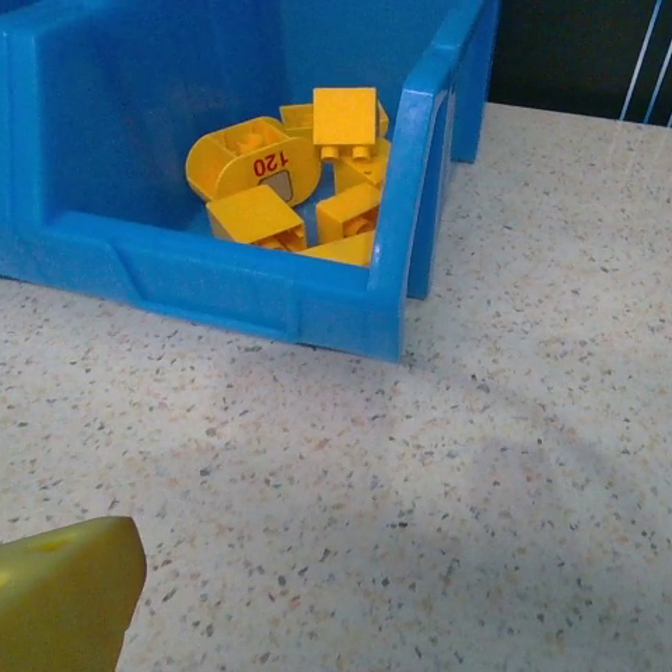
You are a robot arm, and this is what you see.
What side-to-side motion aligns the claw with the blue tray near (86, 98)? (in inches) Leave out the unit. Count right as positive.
-5.0
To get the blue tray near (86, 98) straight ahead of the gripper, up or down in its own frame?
up
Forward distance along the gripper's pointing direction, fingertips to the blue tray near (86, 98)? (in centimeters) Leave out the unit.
16.4
